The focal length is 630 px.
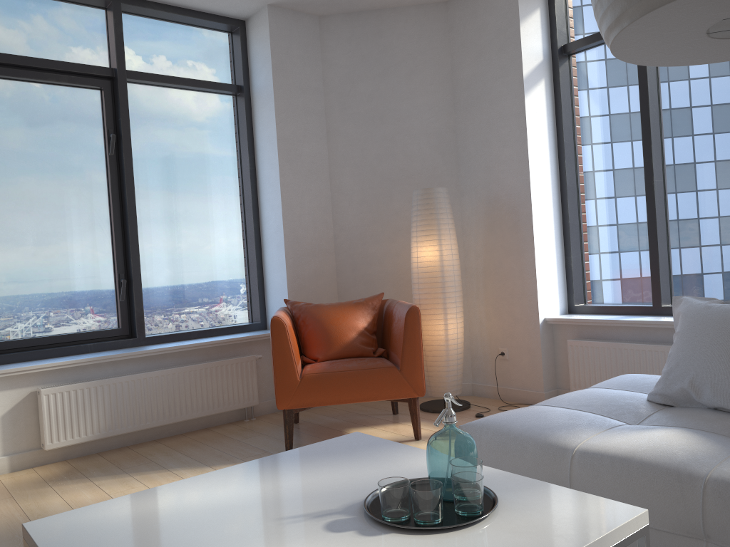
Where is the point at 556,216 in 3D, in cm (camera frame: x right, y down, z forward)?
(135, -40, 447)

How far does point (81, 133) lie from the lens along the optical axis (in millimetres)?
4234

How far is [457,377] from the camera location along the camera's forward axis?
4.38 m

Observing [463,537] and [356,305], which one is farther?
[356,305]

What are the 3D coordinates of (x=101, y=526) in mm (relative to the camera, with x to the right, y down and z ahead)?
(-653, 628, 1566)

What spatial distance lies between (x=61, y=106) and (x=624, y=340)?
3.94m

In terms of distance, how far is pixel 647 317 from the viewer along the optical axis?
3.95 m

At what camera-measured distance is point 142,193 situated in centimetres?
448

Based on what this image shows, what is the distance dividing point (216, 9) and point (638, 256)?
137 inches

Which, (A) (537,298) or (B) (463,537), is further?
(A) (537,298)

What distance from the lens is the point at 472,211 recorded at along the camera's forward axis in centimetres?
472

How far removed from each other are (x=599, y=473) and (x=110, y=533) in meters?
1.41

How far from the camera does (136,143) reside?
4.46m

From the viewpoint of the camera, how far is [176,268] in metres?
4.61

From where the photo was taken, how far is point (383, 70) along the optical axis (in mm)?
4851

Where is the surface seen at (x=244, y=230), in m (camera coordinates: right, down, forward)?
(-0.94, -0.34, 4.96)

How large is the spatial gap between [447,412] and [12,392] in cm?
307

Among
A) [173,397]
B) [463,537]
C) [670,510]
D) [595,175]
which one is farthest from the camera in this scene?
[595,175]

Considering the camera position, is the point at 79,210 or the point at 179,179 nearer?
the point at 79,210

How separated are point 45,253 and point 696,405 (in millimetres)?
3764

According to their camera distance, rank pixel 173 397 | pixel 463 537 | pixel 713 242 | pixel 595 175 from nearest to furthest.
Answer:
pixel 463 537
pixel 713 242
pixel 173 397
pixel 595 175

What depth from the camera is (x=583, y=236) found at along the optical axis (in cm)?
452

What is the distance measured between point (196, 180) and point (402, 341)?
2.12m
